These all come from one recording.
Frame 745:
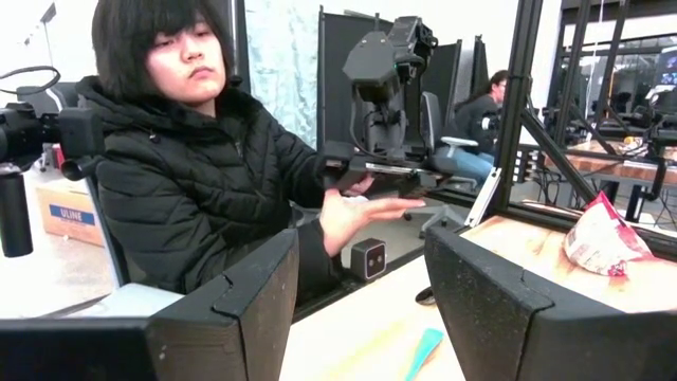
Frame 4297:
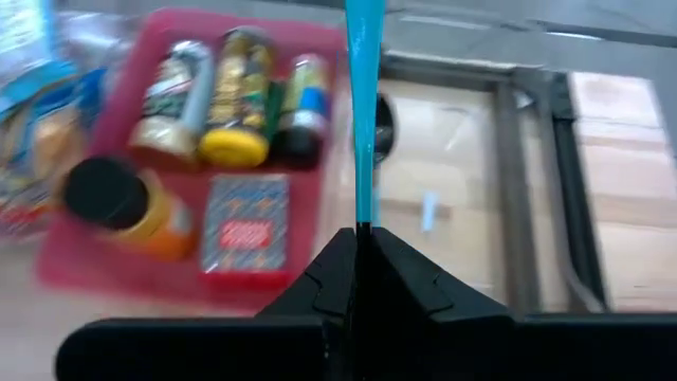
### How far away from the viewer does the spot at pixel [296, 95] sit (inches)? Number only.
12.3

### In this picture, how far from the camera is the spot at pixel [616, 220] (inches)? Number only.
13.0

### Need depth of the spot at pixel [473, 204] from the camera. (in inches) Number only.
13.0

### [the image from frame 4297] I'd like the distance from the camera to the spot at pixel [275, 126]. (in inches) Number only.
12.1

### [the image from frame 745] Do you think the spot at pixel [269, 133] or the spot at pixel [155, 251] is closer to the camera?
spot at pixel [155, 251]

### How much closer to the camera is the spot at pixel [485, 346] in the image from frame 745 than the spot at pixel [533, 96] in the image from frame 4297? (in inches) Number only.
11.1

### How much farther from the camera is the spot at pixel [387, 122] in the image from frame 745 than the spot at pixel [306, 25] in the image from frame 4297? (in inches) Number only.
4.1

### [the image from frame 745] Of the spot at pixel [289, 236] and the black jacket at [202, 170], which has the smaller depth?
spot at pixel [289, 236]

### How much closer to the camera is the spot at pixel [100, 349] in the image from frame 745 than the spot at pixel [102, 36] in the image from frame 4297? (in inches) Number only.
11.2

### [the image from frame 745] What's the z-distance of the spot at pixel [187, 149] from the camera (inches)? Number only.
21.9

